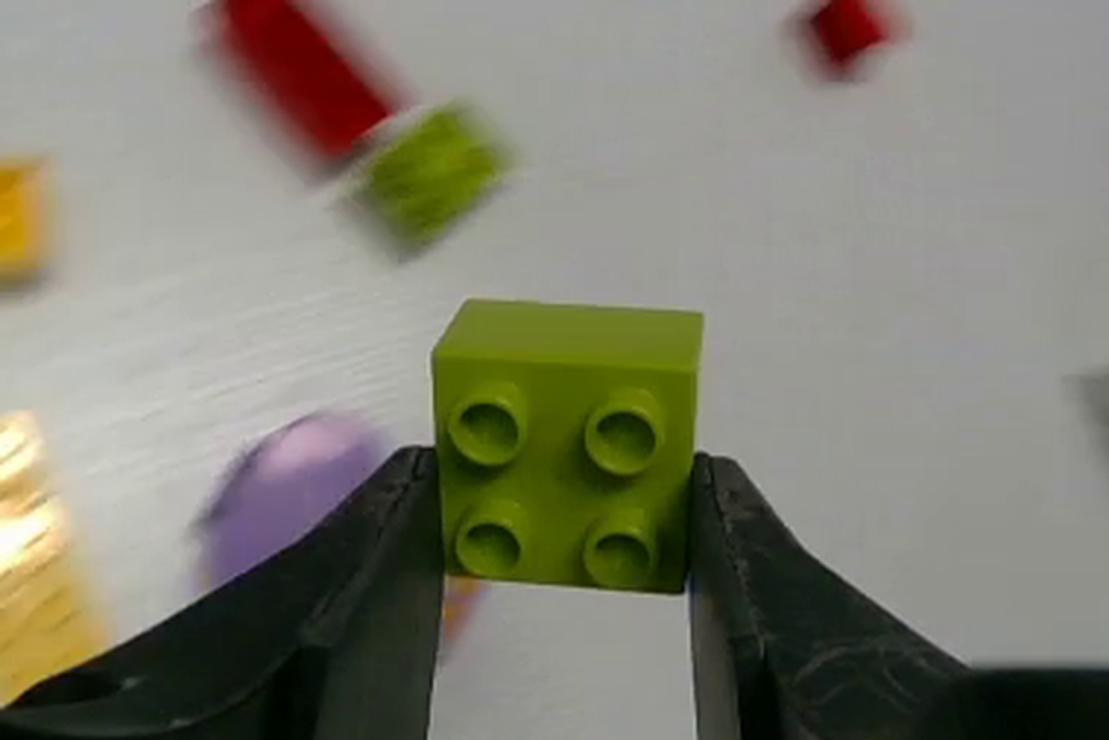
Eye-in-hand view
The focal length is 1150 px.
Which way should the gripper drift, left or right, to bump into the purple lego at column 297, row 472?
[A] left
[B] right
A
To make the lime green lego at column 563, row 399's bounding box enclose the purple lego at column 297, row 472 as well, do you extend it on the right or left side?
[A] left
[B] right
A
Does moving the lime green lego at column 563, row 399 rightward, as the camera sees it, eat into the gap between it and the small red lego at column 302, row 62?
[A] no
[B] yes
A
